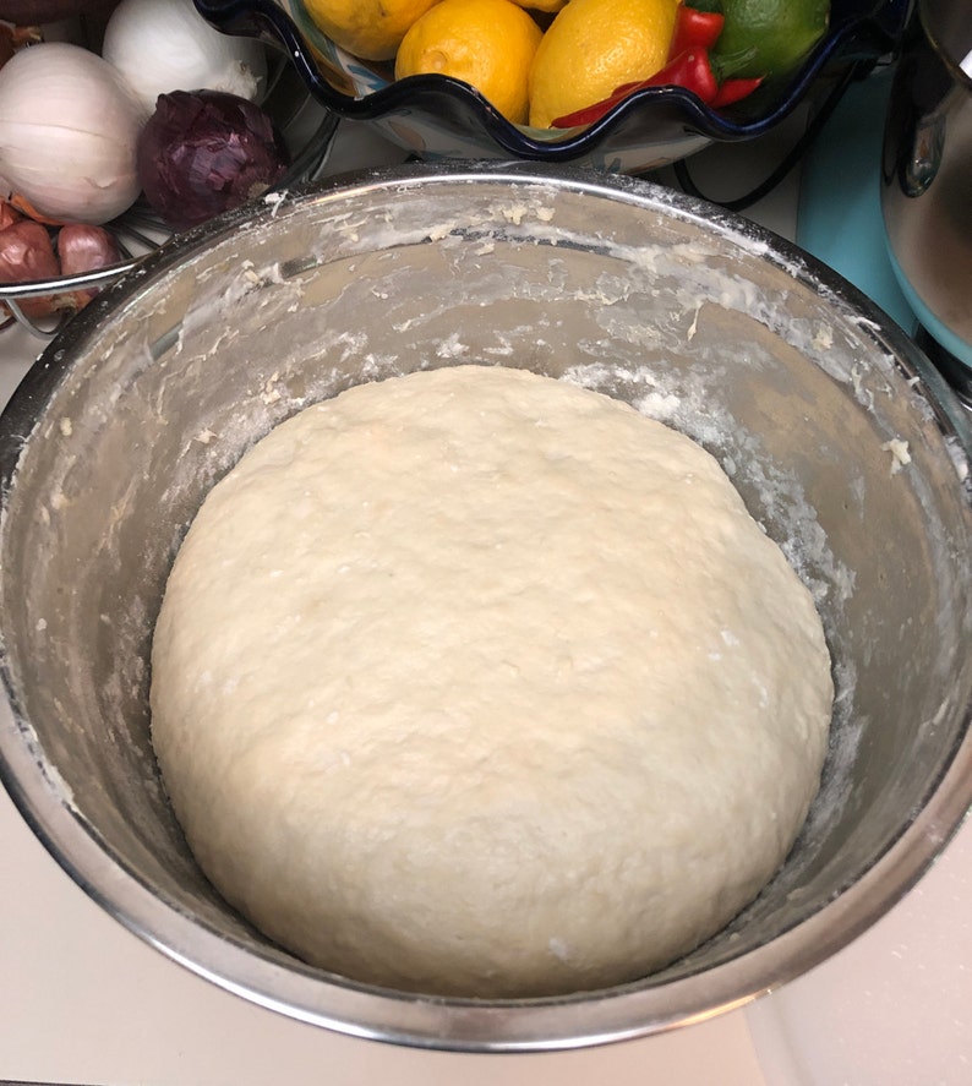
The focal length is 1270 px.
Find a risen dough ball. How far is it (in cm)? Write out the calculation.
Location: (485, 689)
Endpoints: (162, 616), (818, 758)
Apparent span = √((818 - 162)² + (758 - 616)²) = 671 px
Real span ≈ 25.3 cm
Distance from the camera = focal length × real span / apparent span = 1270 × 25.3 / 671 = 47.9 cm
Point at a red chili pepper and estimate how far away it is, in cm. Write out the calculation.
Location: (678, 76)
Endpoints: (551, 123), (759, 78)
Apparent span = √((759 - 551)² + (123 - 78)²) = 213 px
Real span ≈ 8.5 cm
Distance from the camera = focal length × real span / apparent span = 1270 × 8.5 / 213 = 50.7 cm
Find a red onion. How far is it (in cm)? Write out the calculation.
Location: (207, 156)
Endpoints: (138, 179), (278, 131)
Apparent span = √((278 - 138)² + (179 - 131)²) = 148 px
Real span ≈ 6.6 cm
Distance from the camera = focal length × real span / apparent span = 1270 × 6.6 / 148 = 56.6 cm
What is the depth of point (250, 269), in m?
0.503
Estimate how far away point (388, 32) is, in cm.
54.7
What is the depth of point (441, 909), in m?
0.438
